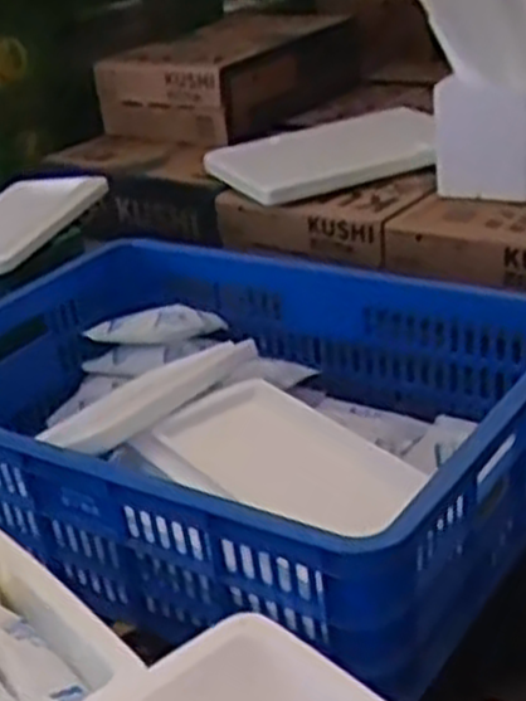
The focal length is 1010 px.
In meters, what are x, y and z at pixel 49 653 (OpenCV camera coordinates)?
(-0.136, 0.193, 0.626)

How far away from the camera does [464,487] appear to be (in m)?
0.77

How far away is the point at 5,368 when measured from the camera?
111.5cm

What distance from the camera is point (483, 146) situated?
129.5cm

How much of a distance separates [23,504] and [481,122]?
0.74 meters

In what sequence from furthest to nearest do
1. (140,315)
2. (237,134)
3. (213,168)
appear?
1. (237,134)
2. (213,168)
3. (140,315)

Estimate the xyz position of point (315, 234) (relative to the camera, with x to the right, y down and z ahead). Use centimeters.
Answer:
(6.4, -14.2, 125.9)

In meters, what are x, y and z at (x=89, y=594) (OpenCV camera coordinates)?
(-0.157, 0.221, 0.895)

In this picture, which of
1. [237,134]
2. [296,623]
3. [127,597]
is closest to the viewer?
[296,623]

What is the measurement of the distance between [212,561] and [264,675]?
216 mm

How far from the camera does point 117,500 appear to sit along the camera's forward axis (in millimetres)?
806

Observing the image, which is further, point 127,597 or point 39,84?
point 39,84

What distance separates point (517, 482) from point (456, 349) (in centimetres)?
19.3

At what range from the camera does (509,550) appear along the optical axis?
0.89m

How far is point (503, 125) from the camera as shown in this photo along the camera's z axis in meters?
1.25

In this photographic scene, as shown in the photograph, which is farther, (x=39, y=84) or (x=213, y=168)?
(x=39, y=84)

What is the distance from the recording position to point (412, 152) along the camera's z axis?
132.4 centimetres

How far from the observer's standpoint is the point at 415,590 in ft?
2.36

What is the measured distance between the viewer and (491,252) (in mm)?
1121

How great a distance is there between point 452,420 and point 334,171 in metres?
0.45

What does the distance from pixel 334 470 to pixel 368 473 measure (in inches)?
1.25

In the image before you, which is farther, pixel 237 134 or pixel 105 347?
pixel 237 134

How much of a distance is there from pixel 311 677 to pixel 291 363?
1.970 ft
